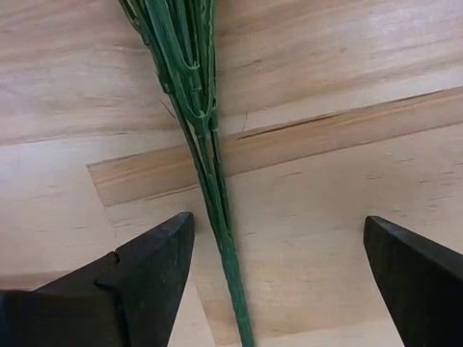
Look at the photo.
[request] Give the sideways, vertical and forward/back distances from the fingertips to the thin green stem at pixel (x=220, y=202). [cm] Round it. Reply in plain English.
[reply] The fingertips need to go 2 cm left, 1 cm up and 0 cm forward.
